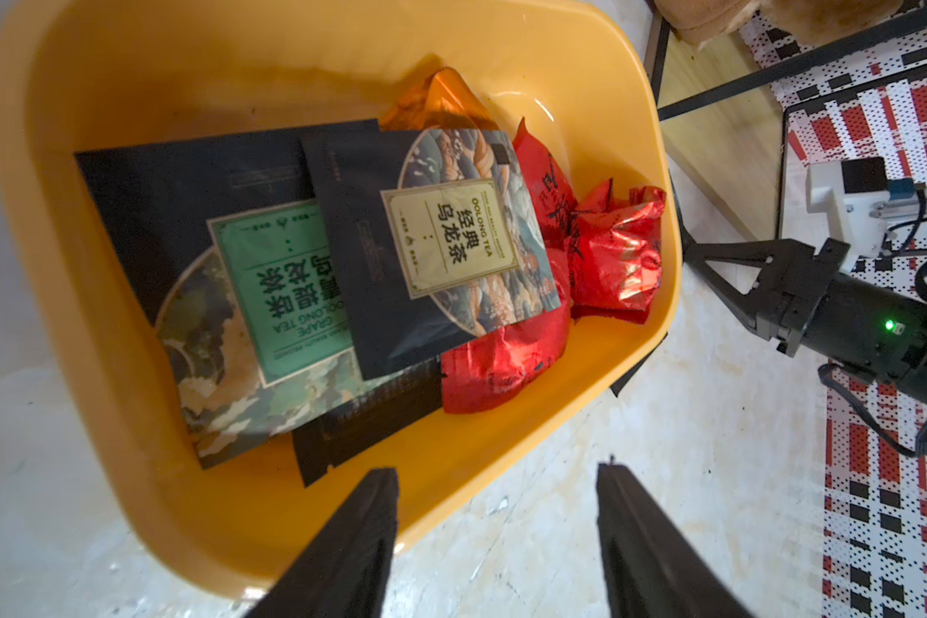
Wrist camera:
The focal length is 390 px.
Input: Please tell me if, in the camera image, the end effector must shift up or down to be aimed at the shallow yellow plastic tub at [173, 36].
Output: up
Input: Lateral shift needed to align the end effector with the shallow yellow plastic tub at [173, 36] (inches)? Use signs: + is left.
Output: 4
Input: How much space is there between your fingertips and the red bag at [615, 228] (inches)?
Output: 5
Input: Depth estimate for the shallow yellow plastic tub at [173, 36], please. Use inches.
Output: 5
